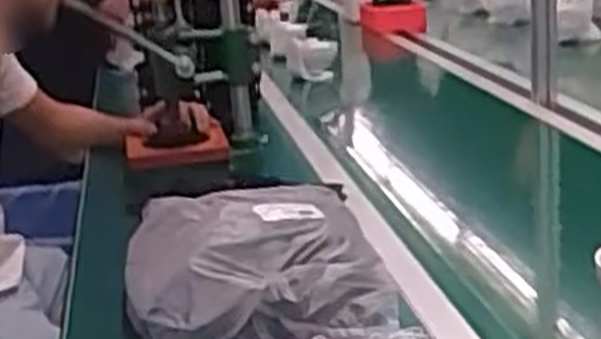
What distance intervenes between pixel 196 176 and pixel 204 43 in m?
0.186

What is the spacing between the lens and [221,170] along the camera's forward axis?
1487 millimetres

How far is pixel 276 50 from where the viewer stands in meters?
2.250

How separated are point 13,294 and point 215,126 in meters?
0.371

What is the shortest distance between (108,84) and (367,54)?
2.894 ft

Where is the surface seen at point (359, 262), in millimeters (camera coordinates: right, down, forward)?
(57, 90, 998)

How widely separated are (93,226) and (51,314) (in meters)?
0.152

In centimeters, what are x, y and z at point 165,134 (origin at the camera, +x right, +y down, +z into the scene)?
(-19.3, -5.0, 153.2)

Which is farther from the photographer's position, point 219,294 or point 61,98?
point 61,98

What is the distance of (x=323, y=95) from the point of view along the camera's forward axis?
216.0 centimetres

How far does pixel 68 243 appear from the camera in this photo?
171.9cm

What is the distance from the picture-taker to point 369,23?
275.8cm

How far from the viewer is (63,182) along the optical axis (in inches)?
81.18

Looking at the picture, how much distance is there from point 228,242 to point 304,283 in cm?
9.8

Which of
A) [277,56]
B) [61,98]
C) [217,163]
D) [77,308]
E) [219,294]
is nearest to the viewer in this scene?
[219,294]

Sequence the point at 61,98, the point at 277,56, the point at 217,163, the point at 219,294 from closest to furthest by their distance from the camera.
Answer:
the point at 219,294, the point at 217,163, the point at 61,98, the point at 277,56

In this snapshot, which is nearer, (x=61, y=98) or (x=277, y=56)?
(x=61, y=98)

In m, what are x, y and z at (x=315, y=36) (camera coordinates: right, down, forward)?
(0.032, -0.270, 2.121)

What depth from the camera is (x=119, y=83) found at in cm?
221.6

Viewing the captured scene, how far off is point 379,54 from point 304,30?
0.712m

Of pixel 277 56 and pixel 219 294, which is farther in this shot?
pixel 277 56

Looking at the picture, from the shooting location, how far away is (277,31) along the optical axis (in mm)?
2292

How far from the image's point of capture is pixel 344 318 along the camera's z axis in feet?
3.123
